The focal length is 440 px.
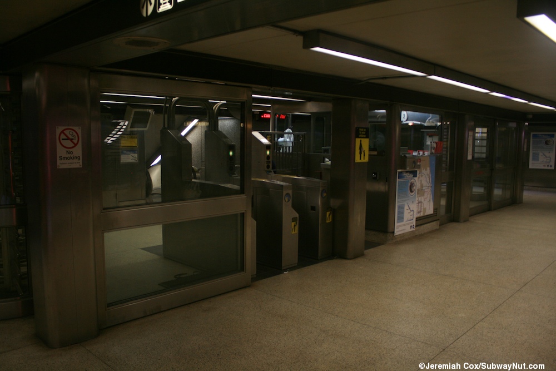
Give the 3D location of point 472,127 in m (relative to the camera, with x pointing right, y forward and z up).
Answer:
(4.06, 9.08, 1.22)

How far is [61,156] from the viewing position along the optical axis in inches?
131

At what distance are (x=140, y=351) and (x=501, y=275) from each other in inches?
171

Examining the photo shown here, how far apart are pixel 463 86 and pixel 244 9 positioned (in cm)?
482

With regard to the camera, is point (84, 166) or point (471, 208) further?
point (471, 208)

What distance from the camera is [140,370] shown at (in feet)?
10.1

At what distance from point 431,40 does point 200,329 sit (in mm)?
3095

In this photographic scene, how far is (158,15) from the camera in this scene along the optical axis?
205cm

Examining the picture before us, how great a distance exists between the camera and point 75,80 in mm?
3338

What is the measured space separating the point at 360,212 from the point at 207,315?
293 cm

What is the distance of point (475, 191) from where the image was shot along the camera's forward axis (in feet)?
33.3

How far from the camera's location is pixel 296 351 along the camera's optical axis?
3414mm

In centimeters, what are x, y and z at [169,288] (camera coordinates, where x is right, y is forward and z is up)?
(-108, 434, -103)

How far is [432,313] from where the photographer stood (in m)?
4.21

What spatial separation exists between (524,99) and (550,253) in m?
2.65

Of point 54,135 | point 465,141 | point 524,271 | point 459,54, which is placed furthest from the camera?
point 465,141

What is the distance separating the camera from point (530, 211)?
10.5m

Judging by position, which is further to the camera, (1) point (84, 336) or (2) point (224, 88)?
(2) point (224, 88)

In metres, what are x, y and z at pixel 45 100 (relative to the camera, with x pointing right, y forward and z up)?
(-1.72, 3.23, 0.63)

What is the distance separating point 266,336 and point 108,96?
2.48m

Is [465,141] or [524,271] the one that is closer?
[524,271]

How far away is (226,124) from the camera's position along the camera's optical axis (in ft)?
16.0

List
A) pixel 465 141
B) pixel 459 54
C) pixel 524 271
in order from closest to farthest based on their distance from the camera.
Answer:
pixel 459 54, pixel 524 271, pixel 465 141
